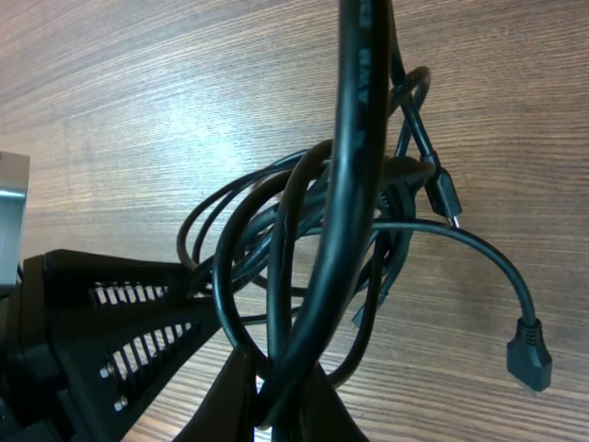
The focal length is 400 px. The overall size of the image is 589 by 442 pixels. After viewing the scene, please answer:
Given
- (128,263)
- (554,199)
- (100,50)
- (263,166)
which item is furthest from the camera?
(100,50)

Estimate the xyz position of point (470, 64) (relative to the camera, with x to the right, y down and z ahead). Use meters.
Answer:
(0.110, -0.098, 0.253)

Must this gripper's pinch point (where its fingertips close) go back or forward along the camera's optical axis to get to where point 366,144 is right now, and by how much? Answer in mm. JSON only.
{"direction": "back", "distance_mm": 43}

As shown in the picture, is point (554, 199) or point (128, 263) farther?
point (554, 199)

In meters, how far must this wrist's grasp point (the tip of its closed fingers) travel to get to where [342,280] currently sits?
0.05

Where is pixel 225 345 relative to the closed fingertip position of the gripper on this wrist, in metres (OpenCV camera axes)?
(-0.057, 0.077, 0.258)

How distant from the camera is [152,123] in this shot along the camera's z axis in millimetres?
372

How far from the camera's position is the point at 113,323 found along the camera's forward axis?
15.8 centimetres

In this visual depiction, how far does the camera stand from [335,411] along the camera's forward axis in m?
0.06

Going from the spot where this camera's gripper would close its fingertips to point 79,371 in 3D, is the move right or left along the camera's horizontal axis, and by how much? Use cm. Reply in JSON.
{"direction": "left", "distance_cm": 7.7}

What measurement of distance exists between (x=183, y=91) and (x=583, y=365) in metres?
0.35

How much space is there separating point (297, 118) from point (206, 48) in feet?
0.36

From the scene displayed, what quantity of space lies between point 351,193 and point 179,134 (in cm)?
33.4

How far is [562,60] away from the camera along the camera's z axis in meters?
0.23

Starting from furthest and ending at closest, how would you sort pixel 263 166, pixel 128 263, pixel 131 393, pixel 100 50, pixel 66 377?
pixel 100 50 > pixel 263 166 > pixel 128 263 > pixel 131 393 > pixel 66 377

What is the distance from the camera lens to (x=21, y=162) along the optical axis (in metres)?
0.14

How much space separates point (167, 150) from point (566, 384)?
13.69 inches

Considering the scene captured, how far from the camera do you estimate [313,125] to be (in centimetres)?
30.1

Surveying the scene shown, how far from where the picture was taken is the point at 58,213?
1.462 feet

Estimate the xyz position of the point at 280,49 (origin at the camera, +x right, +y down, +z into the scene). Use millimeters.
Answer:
(-11, -133, 308)

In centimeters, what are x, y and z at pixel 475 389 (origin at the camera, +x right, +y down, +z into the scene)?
(11.9, 11.1, 26.6)

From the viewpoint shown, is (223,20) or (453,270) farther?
(223,20)

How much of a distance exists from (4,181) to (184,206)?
238 mm

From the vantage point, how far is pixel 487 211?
0.26m

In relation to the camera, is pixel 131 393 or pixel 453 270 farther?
pixel 453 270

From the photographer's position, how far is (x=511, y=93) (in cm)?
24.4

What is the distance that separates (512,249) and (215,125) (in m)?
0.24
